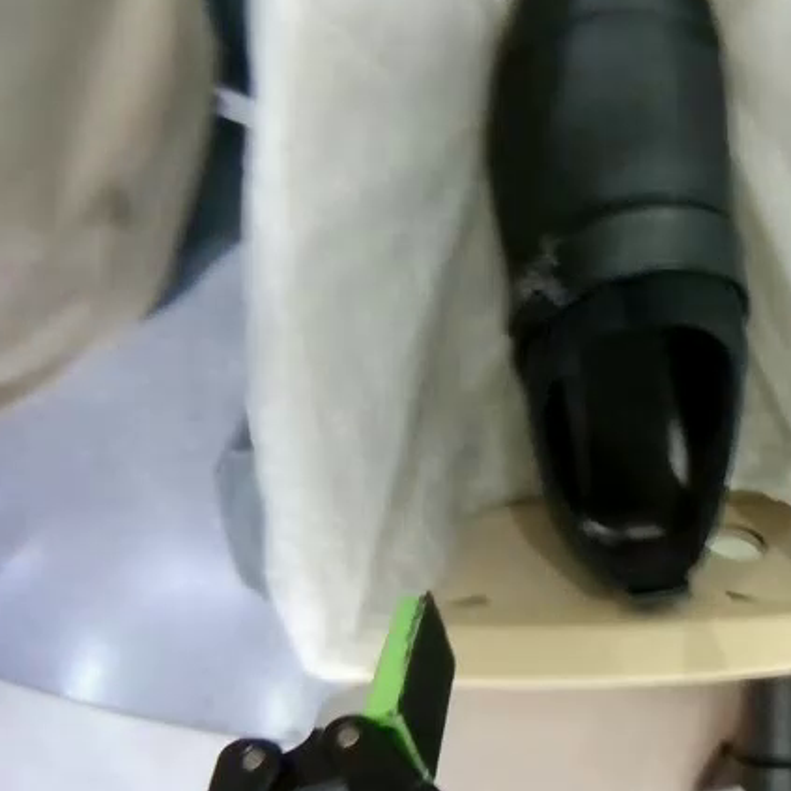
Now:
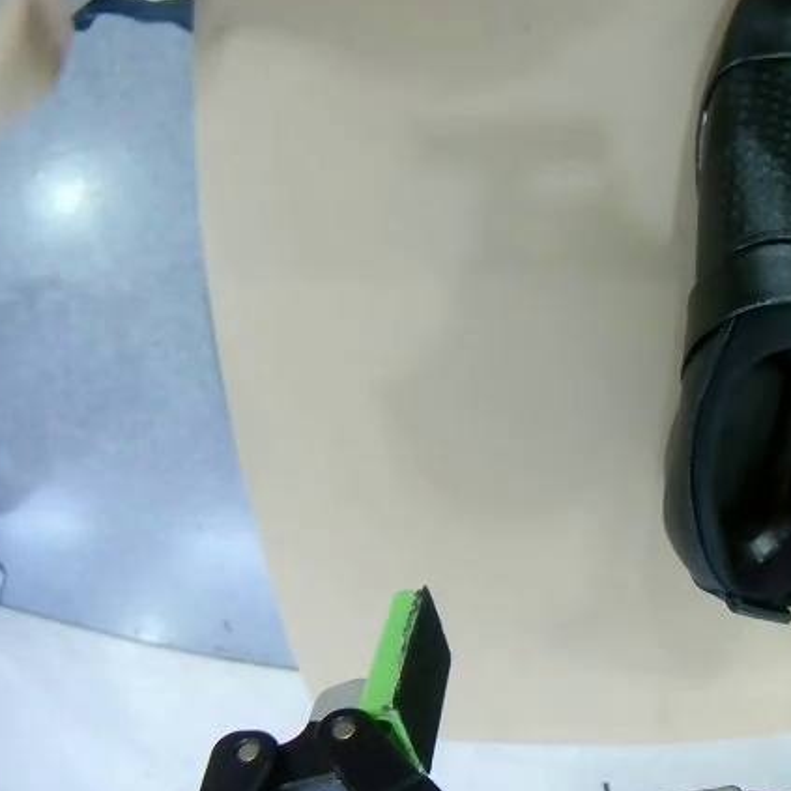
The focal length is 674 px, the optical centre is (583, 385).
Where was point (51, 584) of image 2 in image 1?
[29, 656]
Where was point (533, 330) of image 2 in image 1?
[596, 740]
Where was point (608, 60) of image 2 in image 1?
hidden
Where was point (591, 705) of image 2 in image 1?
out of view
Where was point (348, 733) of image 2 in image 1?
on the gripper
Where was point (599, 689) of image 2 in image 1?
out of view
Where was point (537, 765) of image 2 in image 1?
out of view
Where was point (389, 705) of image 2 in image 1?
on the gripper
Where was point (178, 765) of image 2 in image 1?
out of view
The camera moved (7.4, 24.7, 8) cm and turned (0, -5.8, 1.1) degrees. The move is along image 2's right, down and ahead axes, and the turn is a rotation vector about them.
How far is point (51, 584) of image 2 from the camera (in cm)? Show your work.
Same point in image 1: (29, 656)
Lens distortion: too large to triangulate
Depth: about 144.7 cm
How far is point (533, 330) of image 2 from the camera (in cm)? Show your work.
Same point in image 1: (596, 740)
Lens distortion: too large to triangulate
Depth: about 30.2 cm
